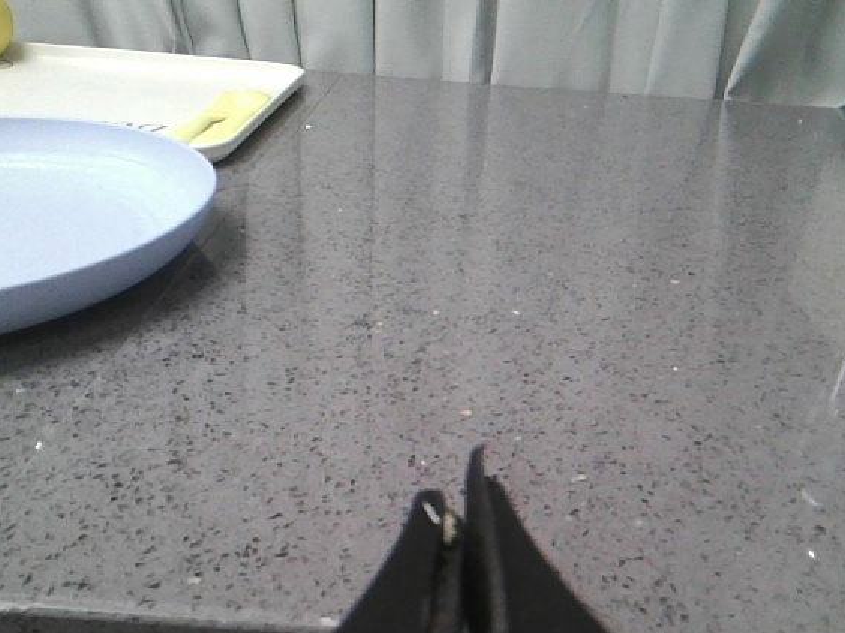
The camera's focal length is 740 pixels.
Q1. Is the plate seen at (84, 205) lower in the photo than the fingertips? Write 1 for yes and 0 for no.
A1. 0

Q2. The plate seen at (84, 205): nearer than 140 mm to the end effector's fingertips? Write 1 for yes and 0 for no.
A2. 0

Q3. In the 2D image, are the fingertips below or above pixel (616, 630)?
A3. above

